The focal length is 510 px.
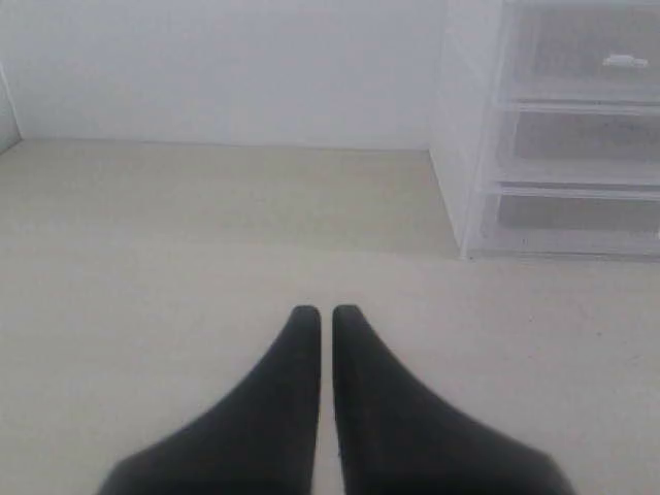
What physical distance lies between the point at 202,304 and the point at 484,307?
22.9 centimetres

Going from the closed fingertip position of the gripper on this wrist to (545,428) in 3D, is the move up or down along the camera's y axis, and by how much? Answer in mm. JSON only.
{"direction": "down", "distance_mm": 94}

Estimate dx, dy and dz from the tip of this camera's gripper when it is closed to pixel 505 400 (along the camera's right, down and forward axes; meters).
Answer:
(0.114, 0.083, 0.214)

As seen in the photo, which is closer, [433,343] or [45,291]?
[433,343]

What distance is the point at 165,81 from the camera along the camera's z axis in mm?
665

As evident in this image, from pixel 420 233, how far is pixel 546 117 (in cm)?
16.0

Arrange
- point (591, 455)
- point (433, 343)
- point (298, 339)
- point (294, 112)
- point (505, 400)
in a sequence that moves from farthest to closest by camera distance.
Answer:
point (294, 112)
point (433, 343)
point (505, 400)
point (591, 455)
point (298, 339)

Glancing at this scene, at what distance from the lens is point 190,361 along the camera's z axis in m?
0.361

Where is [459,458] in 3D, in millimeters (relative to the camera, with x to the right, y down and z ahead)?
(14, 25, 54)

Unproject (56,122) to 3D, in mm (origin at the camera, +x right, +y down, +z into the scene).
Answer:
(-375, -141, 707)

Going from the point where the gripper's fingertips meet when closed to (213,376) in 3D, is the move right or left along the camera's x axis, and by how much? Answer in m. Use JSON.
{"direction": "left", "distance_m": 0.080}

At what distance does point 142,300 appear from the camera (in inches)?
16.47

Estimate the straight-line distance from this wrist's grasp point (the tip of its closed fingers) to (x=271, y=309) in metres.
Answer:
0.296

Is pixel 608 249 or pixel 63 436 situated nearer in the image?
pixel 63 436

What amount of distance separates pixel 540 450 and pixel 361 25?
0.490 m

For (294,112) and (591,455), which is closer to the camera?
(591,455)

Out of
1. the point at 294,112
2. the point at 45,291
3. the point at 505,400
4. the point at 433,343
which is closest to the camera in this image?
the point at 505,400

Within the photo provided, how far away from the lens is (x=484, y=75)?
0.417 metres

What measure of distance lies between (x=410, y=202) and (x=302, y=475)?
0.525 meters

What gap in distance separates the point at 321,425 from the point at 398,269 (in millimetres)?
369

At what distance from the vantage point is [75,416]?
322 millimetres

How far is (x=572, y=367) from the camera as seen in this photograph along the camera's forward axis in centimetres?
36.0

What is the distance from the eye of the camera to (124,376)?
350mm

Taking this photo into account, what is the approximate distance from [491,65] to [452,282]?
181 millimetres

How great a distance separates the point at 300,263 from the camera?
1.521ft

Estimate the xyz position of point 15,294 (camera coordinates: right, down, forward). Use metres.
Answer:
(-0.259, 0.058, 0.425)

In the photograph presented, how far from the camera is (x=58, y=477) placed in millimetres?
286
